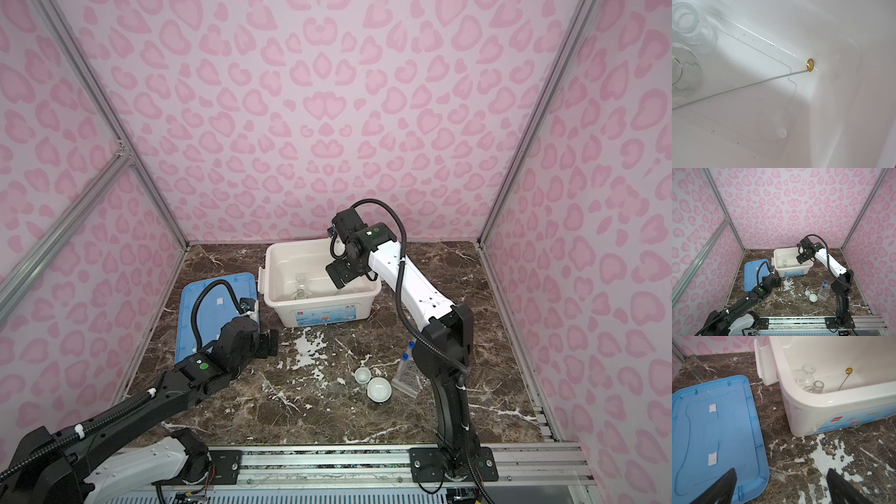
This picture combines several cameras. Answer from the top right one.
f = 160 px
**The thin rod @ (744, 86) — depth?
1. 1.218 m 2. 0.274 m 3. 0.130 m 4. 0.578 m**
2

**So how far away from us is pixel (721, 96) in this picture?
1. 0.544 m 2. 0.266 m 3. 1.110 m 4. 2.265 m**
2

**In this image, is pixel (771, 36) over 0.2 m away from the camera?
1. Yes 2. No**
1

